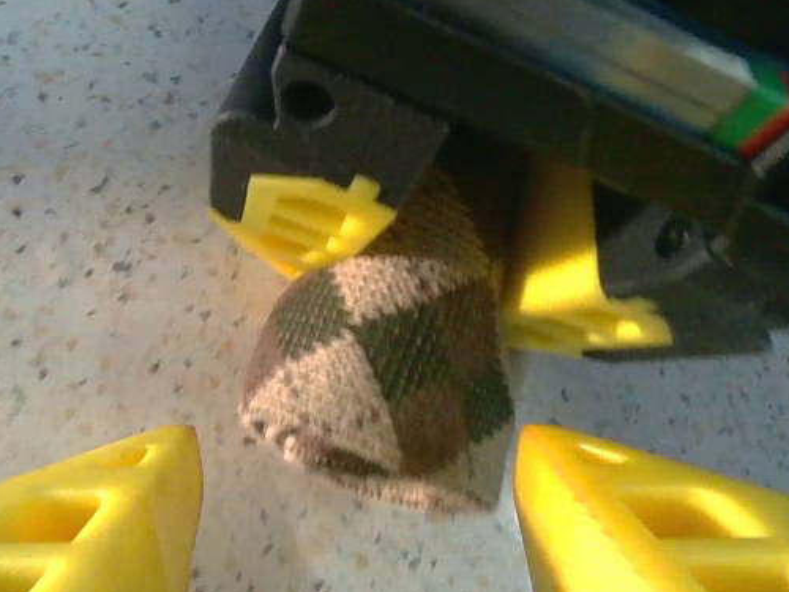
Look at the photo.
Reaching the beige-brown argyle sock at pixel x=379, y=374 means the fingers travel 0.1 inches to the right, 0.4 inches up and 0.3 inches forward.
